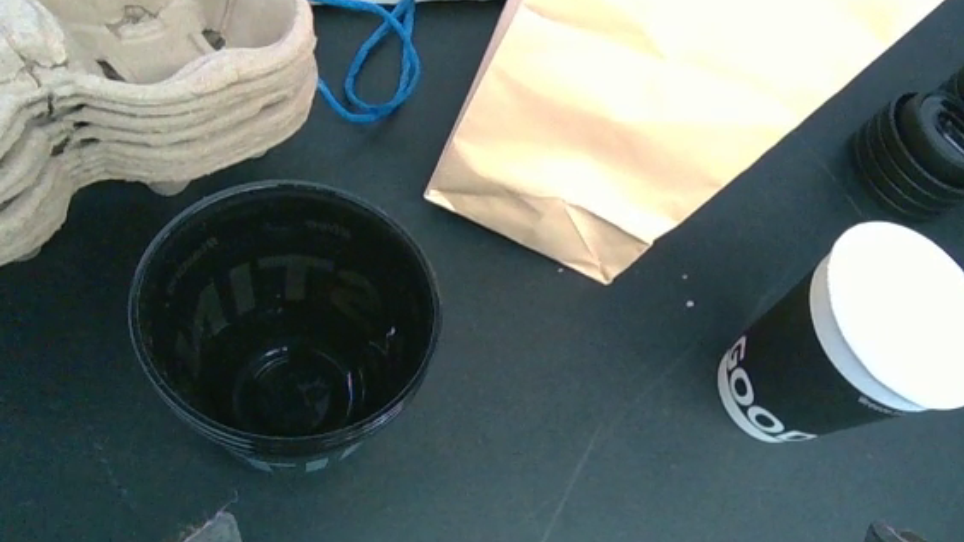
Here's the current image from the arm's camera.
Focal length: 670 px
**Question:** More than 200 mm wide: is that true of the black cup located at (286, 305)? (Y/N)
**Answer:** N

